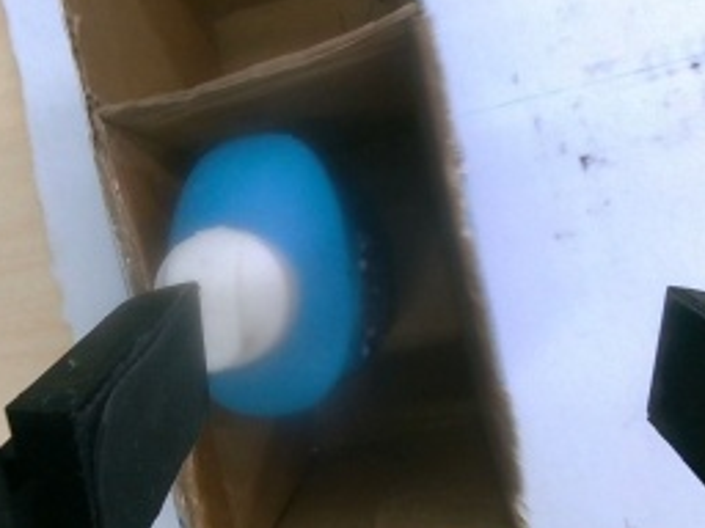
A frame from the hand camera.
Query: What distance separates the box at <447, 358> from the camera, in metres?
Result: About 0.323m from the camera.
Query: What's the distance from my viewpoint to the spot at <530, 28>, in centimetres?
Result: Around 32.0cm.
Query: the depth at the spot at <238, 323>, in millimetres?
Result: About 130mm.
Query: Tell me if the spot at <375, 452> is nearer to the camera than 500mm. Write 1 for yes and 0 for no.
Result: 1
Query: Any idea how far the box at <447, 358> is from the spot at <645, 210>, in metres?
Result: Estimated: 0.132m.
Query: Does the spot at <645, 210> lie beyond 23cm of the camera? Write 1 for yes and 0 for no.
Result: 1
